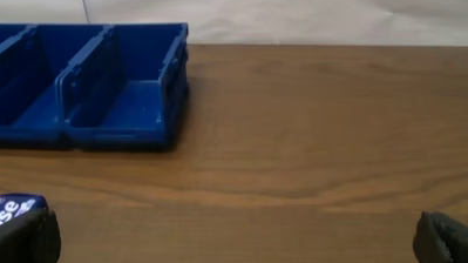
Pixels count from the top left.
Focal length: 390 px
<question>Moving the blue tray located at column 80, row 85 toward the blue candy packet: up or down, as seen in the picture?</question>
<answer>down</answer>
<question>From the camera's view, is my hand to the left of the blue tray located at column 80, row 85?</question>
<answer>no</answer>
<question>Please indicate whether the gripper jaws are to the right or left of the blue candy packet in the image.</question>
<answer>right</answer>
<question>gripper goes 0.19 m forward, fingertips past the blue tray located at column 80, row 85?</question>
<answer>no</answer>
